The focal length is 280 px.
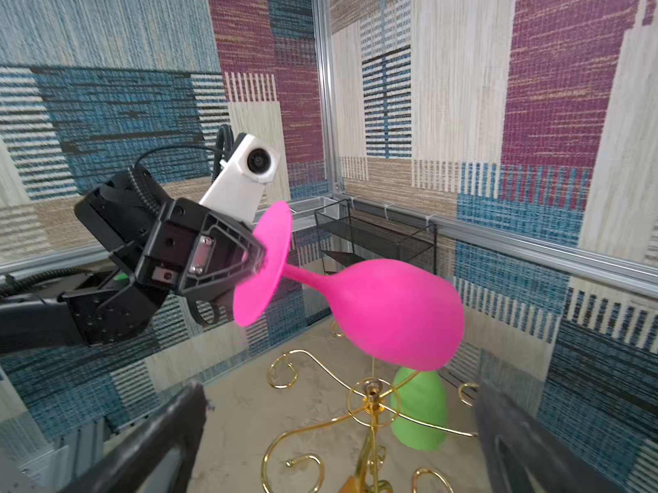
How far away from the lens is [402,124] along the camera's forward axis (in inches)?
25.20

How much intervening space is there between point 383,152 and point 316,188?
0.868ft

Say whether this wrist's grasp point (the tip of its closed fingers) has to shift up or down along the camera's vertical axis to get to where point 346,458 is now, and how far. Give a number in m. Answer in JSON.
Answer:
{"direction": "down", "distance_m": 0.348}

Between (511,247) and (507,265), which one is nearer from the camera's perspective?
(511,247)

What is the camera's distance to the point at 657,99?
320 mm

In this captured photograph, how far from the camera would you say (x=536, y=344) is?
1.762 ft

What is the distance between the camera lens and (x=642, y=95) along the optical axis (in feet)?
1.076

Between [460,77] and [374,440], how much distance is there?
56.4 cm

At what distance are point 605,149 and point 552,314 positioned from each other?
278mm

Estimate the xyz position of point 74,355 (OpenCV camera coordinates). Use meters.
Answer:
(-0.571, 0.229, 0.651)

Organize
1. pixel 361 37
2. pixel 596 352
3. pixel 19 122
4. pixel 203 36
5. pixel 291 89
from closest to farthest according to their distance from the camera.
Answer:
pixel 596 352 < pixel 19 122 < pixel 203 36 < pixel 361 37 < pixel 291 89

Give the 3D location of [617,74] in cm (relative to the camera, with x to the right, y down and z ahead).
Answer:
(37.3, -20.8, 34.0)

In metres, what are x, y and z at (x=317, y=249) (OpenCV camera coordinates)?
(-0.038, 0.008, 0.957)

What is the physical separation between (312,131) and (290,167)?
0.408 feet

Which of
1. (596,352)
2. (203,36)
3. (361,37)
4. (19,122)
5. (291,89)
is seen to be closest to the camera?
(596,352)

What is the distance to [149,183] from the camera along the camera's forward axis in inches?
11.17

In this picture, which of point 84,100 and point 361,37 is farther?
point 361,37

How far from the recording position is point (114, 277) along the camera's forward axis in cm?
29.7

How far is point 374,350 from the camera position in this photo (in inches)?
8.03

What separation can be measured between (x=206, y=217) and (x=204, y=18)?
62.9 centimetres

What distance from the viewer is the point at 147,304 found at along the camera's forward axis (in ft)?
0.946

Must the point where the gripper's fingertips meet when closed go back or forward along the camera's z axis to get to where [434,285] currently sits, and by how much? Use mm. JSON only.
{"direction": "forward", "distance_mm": 110}

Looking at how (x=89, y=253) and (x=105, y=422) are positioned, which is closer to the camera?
(x=89, y=253)

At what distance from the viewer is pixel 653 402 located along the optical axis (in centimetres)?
41.2

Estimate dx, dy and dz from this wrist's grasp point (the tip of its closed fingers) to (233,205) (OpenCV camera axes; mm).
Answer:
(-89, -85, 162)

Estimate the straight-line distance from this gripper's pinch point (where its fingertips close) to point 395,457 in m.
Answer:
0.583

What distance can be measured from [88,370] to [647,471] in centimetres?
111.2
